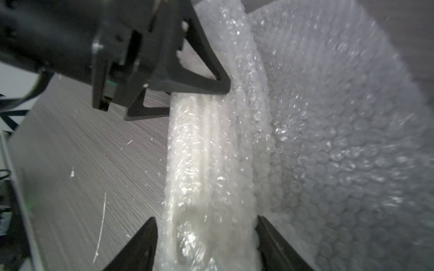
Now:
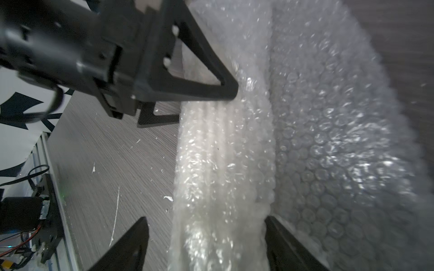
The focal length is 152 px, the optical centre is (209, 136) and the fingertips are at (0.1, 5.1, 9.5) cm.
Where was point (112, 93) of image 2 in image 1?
[119, 80]
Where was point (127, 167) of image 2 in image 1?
[116, 171]
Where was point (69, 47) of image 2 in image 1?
[69, 23]
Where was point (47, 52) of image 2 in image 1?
[38, 26]
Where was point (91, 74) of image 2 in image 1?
[107, 56]
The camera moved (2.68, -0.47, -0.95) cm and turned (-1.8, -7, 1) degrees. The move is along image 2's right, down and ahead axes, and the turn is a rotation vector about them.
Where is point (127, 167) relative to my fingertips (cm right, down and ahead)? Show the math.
In image 1: (116, 171)
Lens distortion: small
Without the rotation = (116, 171) rotated by (1.8, 7, -1) degrees = (141, 165)
Shift in x = 141 − 127 = 14 px
Pixels from centre = 141 − 209 = -68 px
Depth = (focal length × move right − pixels from centre × move ahead) / shift = (152 × 2.68 − (-68) × (-0.95)) / 14 = (407.36 − 64.6) / 14 = 342.76 / 14 = 24.5 cm
Right of the camera ≈ -13.3 cm
Down from the camera ≈ 4.6 cm
Offset = (right, down, depth) − fingertips = (-13.3, 4.6, 24.5) − (0.1, 5.1, 9.5) = (-13.4, -0.5, 15.0) cm
Would closing now pinch that exact spot? no
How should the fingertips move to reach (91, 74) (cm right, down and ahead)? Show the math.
In image 1: (107, 56)
Lens distortion: small
Without the rotation = (107, 56) rotated by (1.8, 7, -1) degrees = (129, 57)
Shift in x = 129 − 91 = 38 px
Pixels from centre = 129 − 209 = -80 px
Depth = (focal length × move right − pixels from centre × move ahead) / shift = (152 × 2.68 − (-80) × (-0.95)) / 38 = (407.36 − 76) / 38 = 331.36 / 38 = 8.7 cm
Right of the camera ≈ -6.8 cm
Down from the camera ≈ -3.3 cm
Offset = (right, down, depth) − fingertips = (-6.8, -3.3, 8.7) − (0.1, 5.1, 9.5) = (-6.9, -8.4, -0.8) cm
Would closing now pinch that exact spot? no
